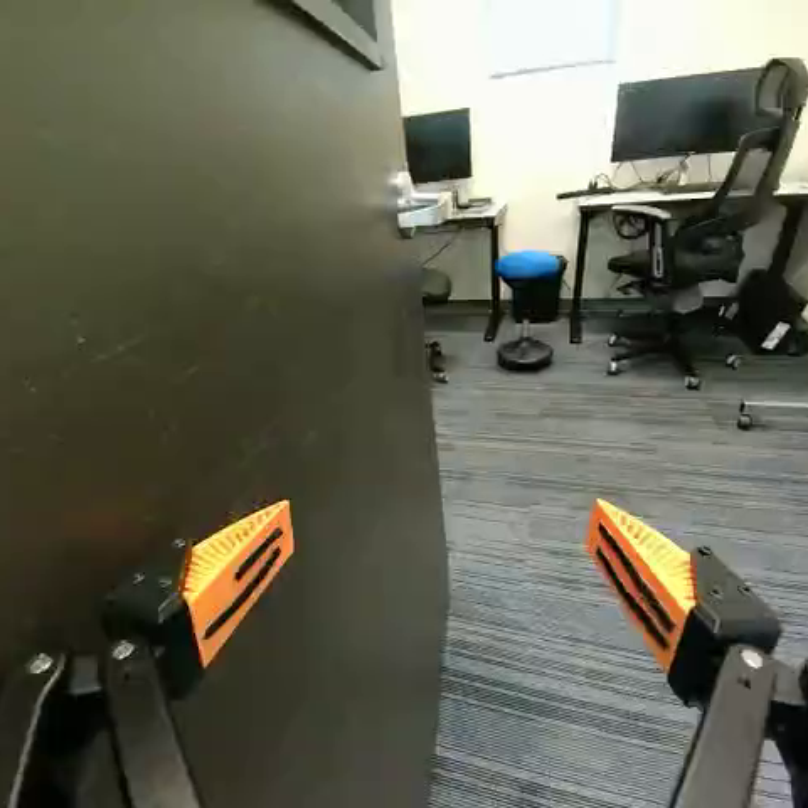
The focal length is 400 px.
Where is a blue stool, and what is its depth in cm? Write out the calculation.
Position in the image: (532, 273)
Edge pixels: (531, 251), (531, 371)
Span in the image = 371 - 251 = 120 px
Real span ≈ 61.2 cm
Distance = focal length × real span / span in the image = 400 × 61.2 / 120 = 204.0 cm
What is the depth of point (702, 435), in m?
1.62
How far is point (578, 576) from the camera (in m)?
1.16
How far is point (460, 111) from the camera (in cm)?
227.4
